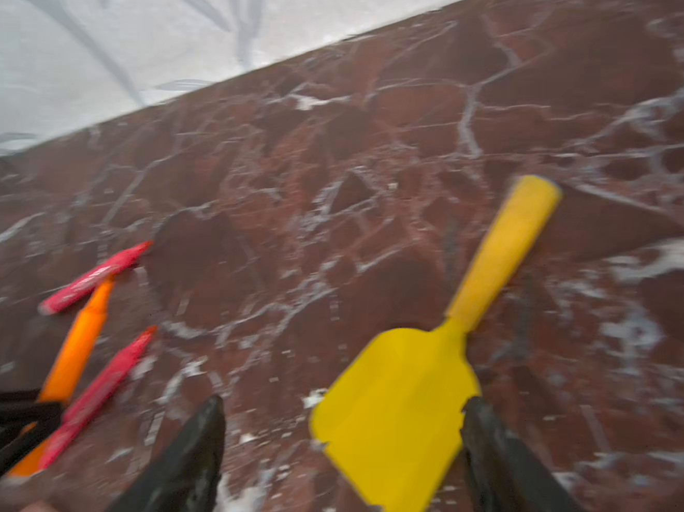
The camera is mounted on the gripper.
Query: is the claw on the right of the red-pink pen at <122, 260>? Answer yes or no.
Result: Yes.
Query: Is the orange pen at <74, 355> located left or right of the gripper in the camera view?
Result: Left.
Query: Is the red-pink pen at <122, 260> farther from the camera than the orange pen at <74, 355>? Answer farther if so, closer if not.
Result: Farther.
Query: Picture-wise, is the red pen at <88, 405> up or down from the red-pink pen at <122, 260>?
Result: Down.
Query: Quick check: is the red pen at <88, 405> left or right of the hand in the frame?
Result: Left.
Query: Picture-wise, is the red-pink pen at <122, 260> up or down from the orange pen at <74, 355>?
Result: Up.
